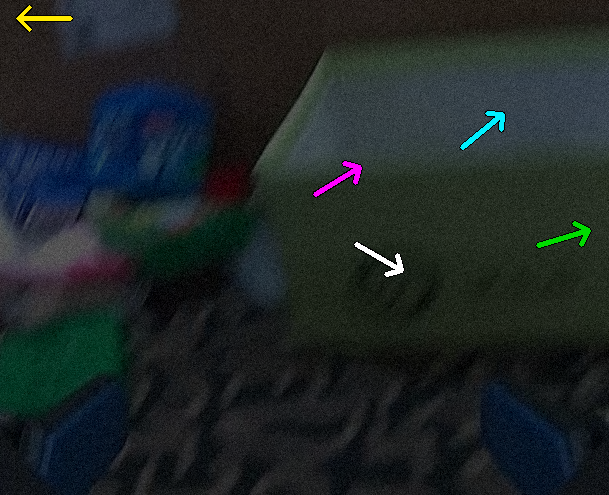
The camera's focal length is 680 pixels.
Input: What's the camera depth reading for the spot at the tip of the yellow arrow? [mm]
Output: about 406 mm
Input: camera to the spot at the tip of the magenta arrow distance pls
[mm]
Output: about 243 mm
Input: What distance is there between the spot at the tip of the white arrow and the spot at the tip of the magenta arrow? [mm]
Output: about 46 mm
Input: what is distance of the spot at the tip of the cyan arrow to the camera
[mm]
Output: about 375 mm
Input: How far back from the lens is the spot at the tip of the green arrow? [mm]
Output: about 237 mm
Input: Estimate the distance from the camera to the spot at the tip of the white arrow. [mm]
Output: about 262 mm
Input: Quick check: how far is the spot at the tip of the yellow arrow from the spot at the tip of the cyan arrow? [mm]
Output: about 314 mm
